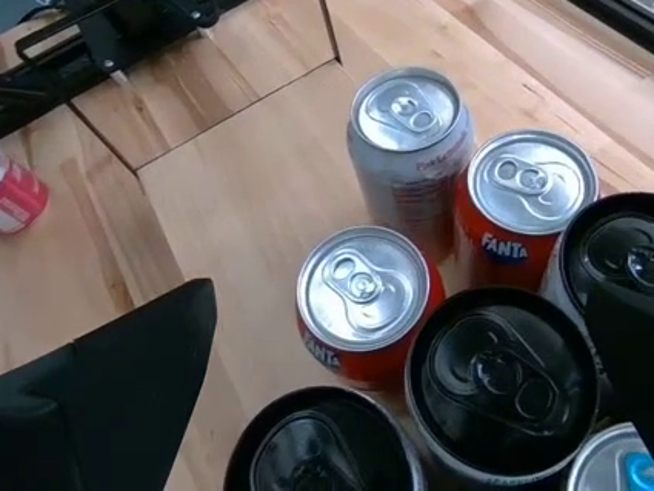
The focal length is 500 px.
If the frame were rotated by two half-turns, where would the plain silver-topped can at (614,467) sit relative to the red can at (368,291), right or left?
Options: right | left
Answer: right
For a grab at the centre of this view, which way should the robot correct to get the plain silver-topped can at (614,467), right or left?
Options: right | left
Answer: right
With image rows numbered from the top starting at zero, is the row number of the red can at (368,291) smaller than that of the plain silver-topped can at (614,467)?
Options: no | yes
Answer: yes
